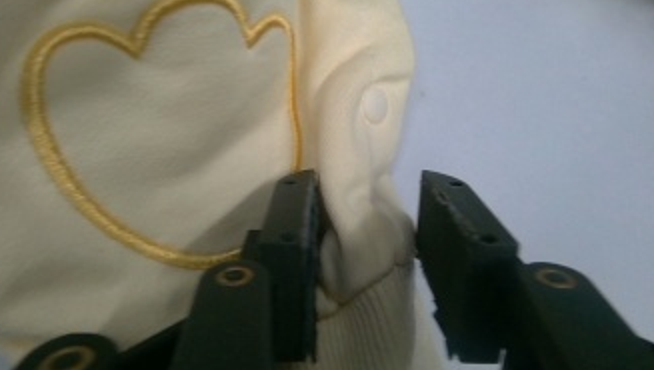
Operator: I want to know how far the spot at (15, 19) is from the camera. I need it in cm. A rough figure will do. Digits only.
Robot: 9
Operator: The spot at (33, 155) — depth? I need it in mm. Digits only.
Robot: 88
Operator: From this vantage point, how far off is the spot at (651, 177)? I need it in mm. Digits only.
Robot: 161
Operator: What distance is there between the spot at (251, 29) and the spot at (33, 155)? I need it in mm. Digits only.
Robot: 58
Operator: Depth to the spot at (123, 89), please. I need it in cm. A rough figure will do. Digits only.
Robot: 10
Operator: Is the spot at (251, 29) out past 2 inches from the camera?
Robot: Yep
